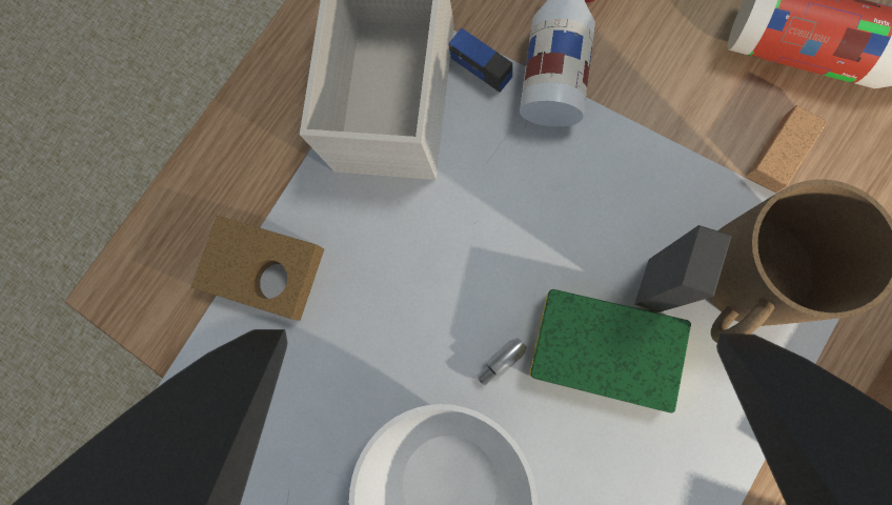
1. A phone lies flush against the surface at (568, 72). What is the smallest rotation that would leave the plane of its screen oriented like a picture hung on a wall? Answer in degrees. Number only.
71
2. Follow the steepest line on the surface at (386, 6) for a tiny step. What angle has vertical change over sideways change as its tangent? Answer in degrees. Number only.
90
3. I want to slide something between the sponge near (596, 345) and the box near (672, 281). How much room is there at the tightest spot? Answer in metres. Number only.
0.004
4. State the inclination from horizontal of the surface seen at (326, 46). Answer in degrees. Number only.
90
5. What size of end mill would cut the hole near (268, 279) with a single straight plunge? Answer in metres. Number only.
0.032
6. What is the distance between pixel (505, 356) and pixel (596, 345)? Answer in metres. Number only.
0.070
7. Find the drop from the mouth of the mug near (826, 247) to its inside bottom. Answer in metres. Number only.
0.100
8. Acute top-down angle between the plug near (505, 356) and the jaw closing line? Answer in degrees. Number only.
43
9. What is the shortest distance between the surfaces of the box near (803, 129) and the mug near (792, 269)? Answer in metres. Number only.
0.023
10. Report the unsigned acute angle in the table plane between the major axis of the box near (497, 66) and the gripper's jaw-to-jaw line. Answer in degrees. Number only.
38
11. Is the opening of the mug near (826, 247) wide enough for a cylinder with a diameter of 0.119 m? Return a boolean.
False
